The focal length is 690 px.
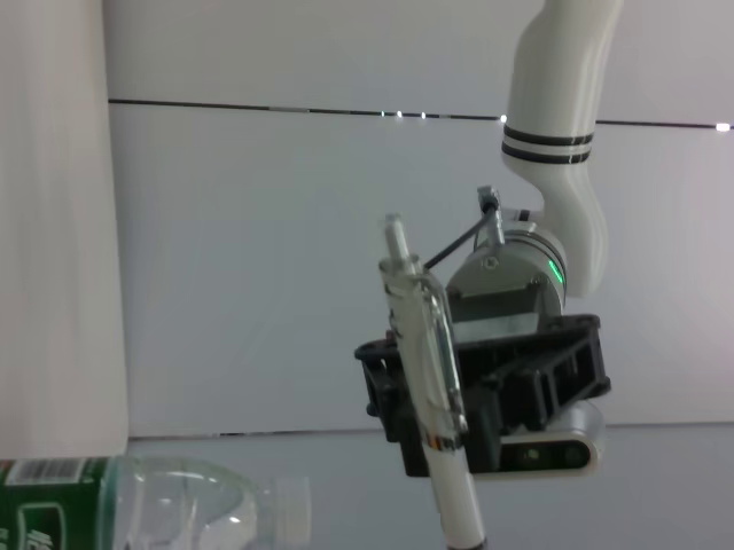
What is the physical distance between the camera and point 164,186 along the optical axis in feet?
2.582

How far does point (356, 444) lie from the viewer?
34.87 inches

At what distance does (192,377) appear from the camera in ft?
2.818

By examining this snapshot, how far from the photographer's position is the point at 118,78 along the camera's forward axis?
0.744 metres

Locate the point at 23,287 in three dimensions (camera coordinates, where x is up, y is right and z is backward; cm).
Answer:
(-0.7, -23.1, -46.2)

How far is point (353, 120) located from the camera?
0.794 m

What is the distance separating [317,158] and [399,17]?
0.178 meters

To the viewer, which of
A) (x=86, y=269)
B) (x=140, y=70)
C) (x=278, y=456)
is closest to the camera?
(x=86, y=269)

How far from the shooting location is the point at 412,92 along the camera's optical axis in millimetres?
791

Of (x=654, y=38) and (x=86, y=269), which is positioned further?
(x=654, y=38)

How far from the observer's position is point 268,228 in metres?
0.816

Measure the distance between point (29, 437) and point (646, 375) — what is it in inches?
30.31

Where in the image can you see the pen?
[431, 379]

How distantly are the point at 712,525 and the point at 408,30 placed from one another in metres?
0.641

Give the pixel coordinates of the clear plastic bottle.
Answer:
(149,504)

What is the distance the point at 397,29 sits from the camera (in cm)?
76.5

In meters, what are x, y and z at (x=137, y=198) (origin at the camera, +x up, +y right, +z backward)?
(0.088, -0.268, -0.787)

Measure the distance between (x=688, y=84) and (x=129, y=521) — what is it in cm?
79.4

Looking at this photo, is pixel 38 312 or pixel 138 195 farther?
pixel 138 195
